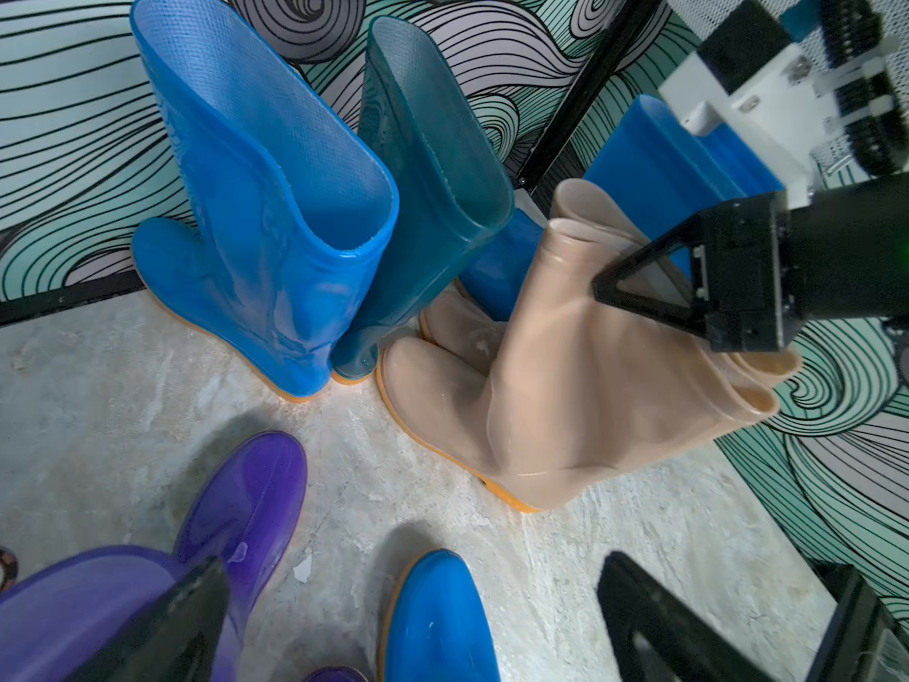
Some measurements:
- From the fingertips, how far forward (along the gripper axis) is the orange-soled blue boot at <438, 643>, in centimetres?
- 10.8 cm.
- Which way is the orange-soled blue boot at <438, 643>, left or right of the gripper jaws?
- Right.
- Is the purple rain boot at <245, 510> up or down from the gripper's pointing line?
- Down.
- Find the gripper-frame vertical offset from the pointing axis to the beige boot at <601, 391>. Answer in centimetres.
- 6.4 cm down.
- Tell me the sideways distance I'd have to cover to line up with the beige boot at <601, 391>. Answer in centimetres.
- 13.6 cm right.
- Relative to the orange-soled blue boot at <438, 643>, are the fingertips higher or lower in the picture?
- Higher.
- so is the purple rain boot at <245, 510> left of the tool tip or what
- Yes.
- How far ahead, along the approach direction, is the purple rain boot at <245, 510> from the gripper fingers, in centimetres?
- 15.3 cm.
